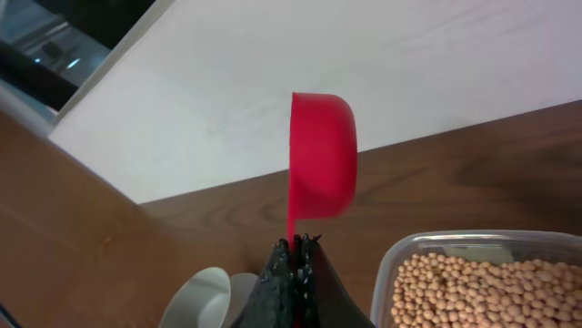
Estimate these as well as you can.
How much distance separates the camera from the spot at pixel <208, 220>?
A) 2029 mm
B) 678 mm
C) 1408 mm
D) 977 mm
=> B)
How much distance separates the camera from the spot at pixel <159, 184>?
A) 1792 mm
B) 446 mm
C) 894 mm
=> C)
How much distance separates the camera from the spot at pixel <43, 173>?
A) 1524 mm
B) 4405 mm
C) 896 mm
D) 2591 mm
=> C)
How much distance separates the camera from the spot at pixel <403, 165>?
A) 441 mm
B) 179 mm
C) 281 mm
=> A)
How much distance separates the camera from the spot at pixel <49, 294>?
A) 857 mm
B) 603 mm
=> A)
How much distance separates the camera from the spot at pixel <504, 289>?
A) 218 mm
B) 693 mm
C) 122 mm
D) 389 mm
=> A)
